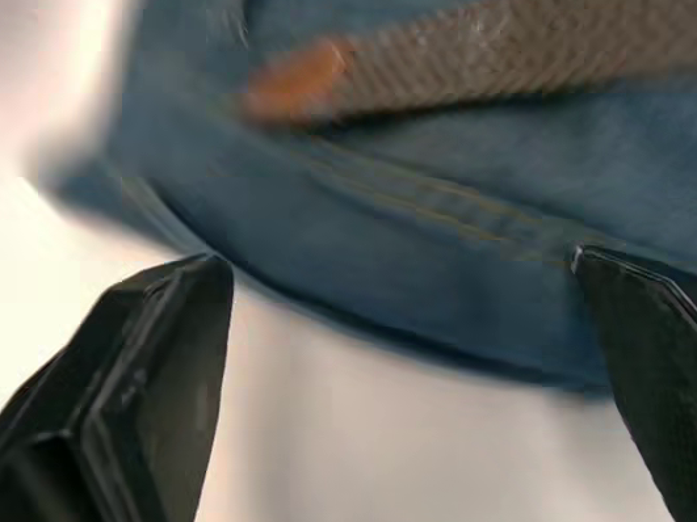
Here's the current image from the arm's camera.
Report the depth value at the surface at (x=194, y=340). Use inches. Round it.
3 in

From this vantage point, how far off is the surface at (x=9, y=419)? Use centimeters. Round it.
6 cm

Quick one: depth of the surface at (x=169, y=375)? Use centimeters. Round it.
7 cm

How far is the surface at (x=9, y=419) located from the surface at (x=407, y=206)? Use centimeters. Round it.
9 cm

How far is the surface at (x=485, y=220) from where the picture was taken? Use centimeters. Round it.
11 cm

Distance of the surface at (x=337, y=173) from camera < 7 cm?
No

